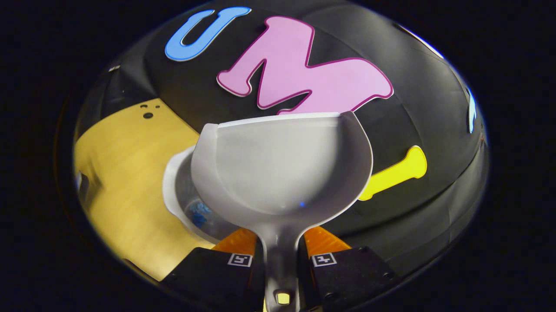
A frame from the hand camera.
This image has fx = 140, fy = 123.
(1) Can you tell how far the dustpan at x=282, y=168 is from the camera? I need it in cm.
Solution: 17.3 centimetres.
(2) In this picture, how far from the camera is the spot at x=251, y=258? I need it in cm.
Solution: 6.3 centimetres.
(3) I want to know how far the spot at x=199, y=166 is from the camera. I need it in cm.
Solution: 15.3 centimetres.
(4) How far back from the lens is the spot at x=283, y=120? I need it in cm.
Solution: 18.3 centimetres.
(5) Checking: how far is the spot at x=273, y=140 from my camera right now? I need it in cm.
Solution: 18.1 centimetres.
